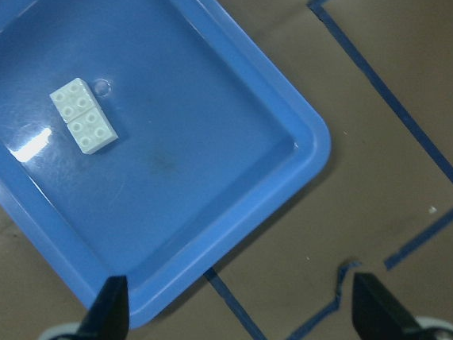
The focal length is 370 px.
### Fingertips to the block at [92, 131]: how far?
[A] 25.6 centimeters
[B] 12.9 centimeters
A

